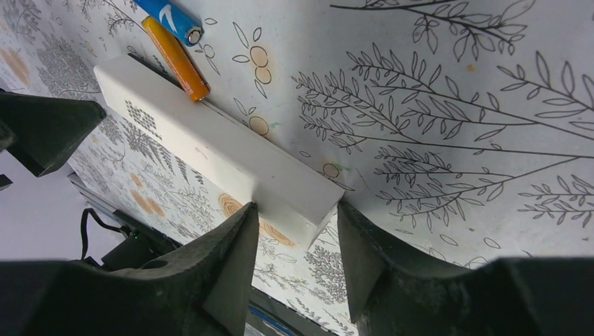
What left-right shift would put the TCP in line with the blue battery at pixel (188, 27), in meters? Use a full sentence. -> The side offset from the fingertips to the blue battery at pixel (188, 27) works out to 0.047 meters to the left.
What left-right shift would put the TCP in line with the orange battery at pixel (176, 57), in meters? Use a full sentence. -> The side offset from the fingertips to the orange battery at pixel (176, 57) works out to 0.060 meters to the left.
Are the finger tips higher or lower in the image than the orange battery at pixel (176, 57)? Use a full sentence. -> The finger tips are lower in the image.
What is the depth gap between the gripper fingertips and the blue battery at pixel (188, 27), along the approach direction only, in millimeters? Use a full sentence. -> The axial distance from the jaws to the blue battery at pixel (188, 27) is 50 millimeters.
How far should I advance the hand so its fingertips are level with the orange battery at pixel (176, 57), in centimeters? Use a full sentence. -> The approach depth from the fingertips to the orange battery at pixel (176, 57) is about 5.6 centimeters.
